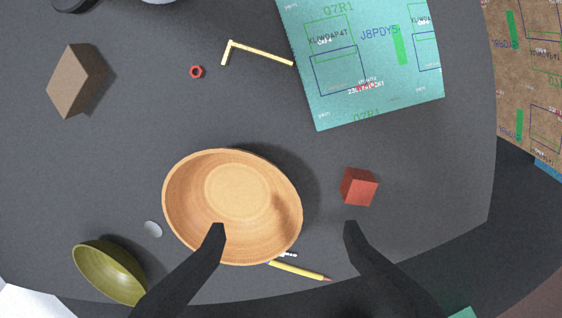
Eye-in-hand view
Depth estimate for the spot at (x=390, y=204), please. Measure in centimetres.
Answer:
About 22.3 cm from the camera.
Estimate how far from the lens the spot at (x=334, y=268) is. Measure in centimetres.
Answer:
It's about 26.2 cm away.
Report the depth value at the block located at (x=358, y=186). Measure in centimetres.
Answer:
Roughly 18.8 cm from the viewpoint.
